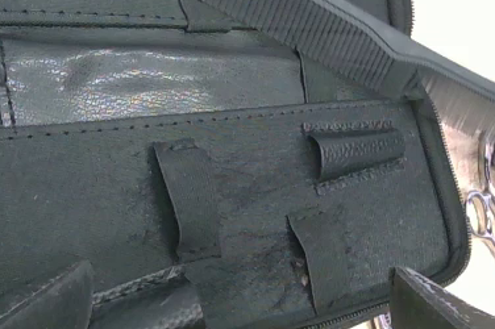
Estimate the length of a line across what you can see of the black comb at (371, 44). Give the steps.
Real size ≈ 2.9 cm
Endpoints: (352, 80), (384, 22)
Apparent size = √((384 - 352)² + (80 - 22)²) = 66 px
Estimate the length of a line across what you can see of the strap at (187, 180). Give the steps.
Real size ≈ 4.0 cm
Endpoints: (179, 140), (204, 256)
Apparent size = √((204 - 179)² + (256 - 140)²) = 119 px
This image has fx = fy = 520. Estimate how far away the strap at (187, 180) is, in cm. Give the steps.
Distance = focal length · real size / apparent size = 520 · 4.0 / 119 = 17.5 cm
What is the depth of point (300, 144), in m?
0.204
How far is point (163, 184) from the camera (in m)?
0.170
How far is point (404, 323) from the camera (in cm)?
13.1
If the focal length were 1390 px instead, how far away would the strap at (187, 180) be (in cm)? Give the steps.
Distance = focal length · real size / apparent size = 1390 · 4.0 / 119 = 46.7 cm
